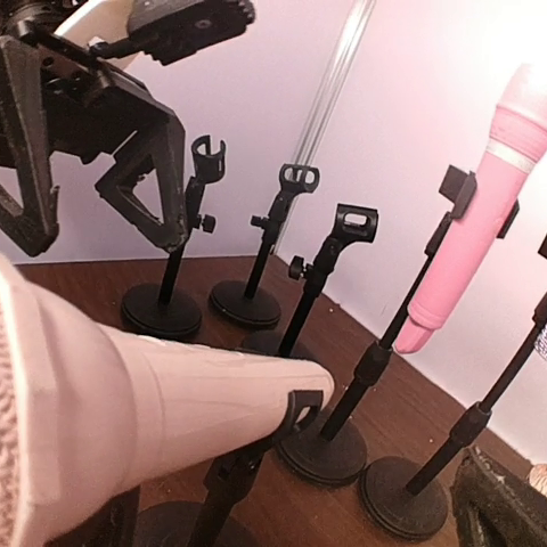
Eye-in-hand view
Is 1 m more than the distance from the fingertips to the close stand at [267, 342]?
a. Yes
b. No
a.
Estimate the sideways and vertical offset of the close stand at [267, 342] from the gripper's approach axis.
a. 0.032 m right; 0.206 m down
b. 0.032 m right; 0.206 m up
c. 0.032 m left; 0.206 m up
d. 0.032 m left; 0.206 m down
d.
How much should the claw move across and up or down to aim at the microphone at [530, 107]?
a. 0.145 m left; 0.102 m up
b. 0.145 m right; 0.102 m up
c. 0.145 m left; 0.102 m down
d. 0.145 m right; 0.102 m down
b.
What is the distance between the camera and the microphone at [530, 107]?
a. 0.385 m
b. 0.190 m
b.
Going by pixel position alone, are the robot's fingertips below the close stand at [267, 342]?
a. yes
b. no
a.
